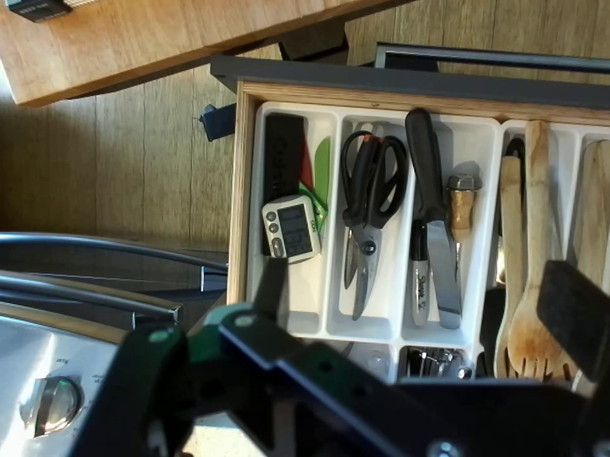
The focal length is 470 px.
How far away from the viewer does the spot at pixel column 376, row 87 sit? Answer: 50.6 cm.
Okay, the spot at pixel column 145, row 206 versus the spot at pixel column 286, row 386: which one's closer to the camera? Answer: The spot at pixel column 286, row 386.
Depth reading at the spot at pixel column 175, row 91? Answer: 139.4 cm.
Estimate depth: the spot at pixel column 349, row 121. Answer: 56.6 cm.
Give me the depth of the spot at pixel column 216, row 40. Answer: 52.6 cm.
